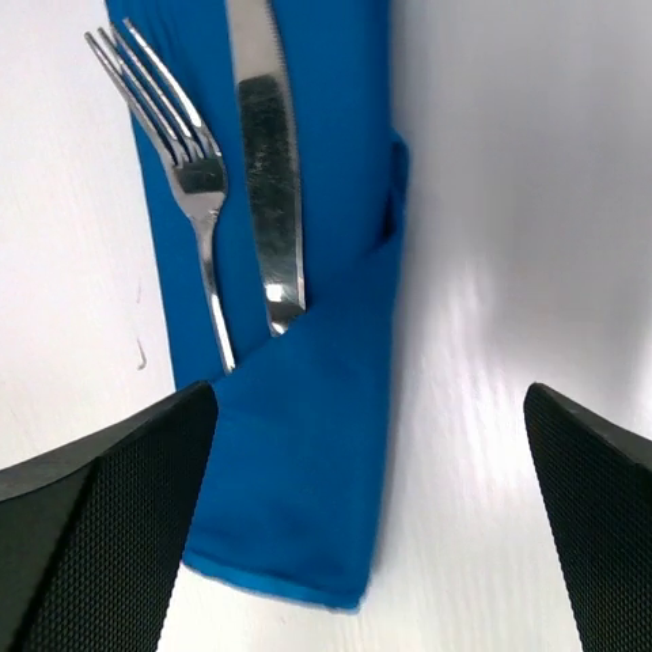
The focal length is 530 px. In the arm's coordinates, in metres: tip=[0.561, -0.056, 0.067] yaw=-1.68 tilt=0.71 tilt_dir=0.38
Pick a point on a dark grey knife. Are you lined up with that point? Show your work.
Dark grey knife: pixel (256, 40)
Spot straight below the gripper: (421, 341)
Error right in the image ≈ -0.062 m
Error up in the image ≈ 0.104 m
Image right, in the arm's axes = (cos(yaw), sin(yaw)) = (cos(-1.68), sin(-1.68)) = (-0.109, -0.994)
Image up, in the arm's axes = (-sin(yaw), cos(yaw)) = (0.994, -0.109)
Move = error right * image right + error up * image up = -0.062 * (-0.109, -0.994) + 0.104 * (0.994, -0.109) = (0.110, 0.050) m
Goal = tip + move = (0.561, -0.056) + (0.110, 0.050) = (0.671, -0.006) m
Distance to move = sqrt(0.110^2 + 0.050^2) = 0.121 m
Lined up (within 0.02 m)? 0.121 >= 0.02, so no
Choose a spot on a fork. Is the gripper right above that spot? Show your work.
Fork: pixel (186, 146)
Spot straight below the gripper: (421, 341)
Error right in the image ≈ -0.090 m
Error up in the image ≈ 0.070 m
Image right, in the arm's axes = (cos(yaw), sin(yaw)) = (cos(-1.68), sin(-1.68)) = (-0.109, -0.994)
Image up, in the arm's axes = (-sin(yaw), cos(yaw)) = (0.994, -0.109)
Move = error right * image right + error up * image up = -0.090 * (-0.109, -0.994) + 0.070 * (0.994, -0.109) = (0.079, 0.082) m
Goal = tip + move = (0.561, -0.056) + (0.079, 0.082) = (0.640, 0.026) m
Distance to move = sqrt(0.079^2 + 0.082^2) = 0.114 m
Lined up (within 0.02 m)? 0.114 >= 0.02, so no
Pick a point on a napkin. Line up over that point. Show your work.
Napkin: pixel (288, 508)
Spot straight below the gripper: (421, 341)
Error right in the image ≈ -0.053 m
Error up in the image ≈ -0.078 m
Image right, in the arm's axes = (cos(yaw), sin(yaw)) = (cos(-1.68), sin(-1.68)) = (-0.109, -0.994)
Image up, in the arm's axes = (-sin(yaw), cos(yaw)) = (0.994, -0.109)
Move = error right * image right + error up * image up = -0.053 * (-0.109, -0.994) + (-0.078) * (0.994, -0.109) = (-0.072, 0.061) m
Goal = tip + move = (0.561, -0.056) + (-0.072, 0.061) = (0.489, 0.005) m
Distance to move = sqrt((-0.072)^2 + 0.061^2) = 0.094 m
Lined up before the move (within 0.02 m)? 0.094 >= 0.02, so no
